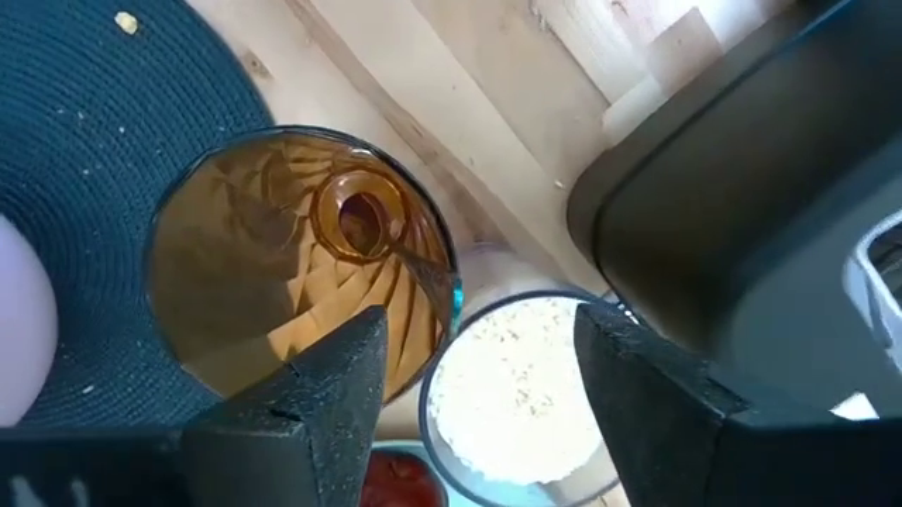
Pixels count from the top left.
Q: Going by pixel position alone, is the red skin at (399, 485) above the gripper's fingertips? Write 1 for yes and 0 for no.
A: 0
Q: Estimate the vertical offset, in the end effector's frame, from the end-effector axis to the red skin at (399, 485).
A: 17.6 centimetres down
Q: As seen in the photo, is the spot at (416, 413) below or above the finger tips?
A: below
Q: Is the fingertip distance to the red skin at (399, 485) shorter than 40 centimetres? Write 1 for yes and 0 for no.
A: 1
